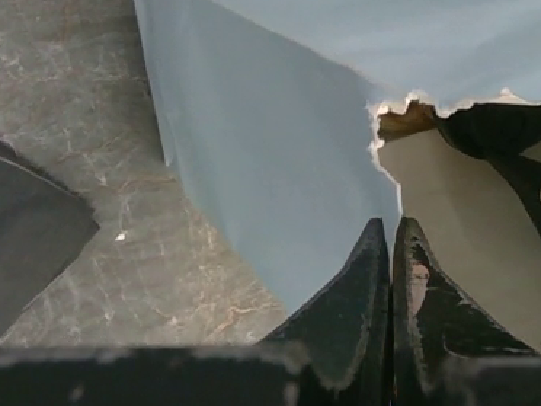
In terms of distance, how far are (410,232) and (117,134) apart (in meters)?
0.25

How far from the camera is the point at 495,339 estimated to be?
7.6 centimetres

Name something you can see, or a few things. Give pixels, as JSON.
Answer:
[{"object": "paper bag", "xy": [269, 77]}]

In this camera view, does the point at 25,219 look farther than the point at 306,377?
Yes

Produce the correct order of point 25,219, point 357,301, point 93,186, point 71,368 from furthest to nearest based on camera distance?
point 93,186, point 25,219, point 357,301, point 71,368

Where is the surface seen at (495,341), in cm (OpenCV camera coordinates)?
(2.8, 1.7, 7.6)

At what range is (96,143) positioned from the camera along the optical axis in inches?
13.79

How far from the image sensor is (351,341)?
8.0 cm

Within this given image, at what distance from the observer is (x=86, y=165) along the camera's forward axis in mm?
350

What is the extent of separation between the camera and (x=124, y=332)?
37.6cm

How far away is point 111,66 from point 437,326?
0.29 metres

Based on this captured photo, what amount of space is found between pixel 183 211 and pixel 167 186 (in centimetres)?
1.7

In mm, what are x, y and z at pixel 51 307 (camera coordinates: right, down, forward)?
(-110, 53, 360)

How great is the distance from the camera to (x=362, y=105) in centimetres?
13.0

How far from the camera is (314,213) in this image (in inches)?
6.91

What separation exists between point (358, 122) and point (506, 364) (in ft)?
0.34

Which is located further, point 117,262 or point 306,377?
point 117,262

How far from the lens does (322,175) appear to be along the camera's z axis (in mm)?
163
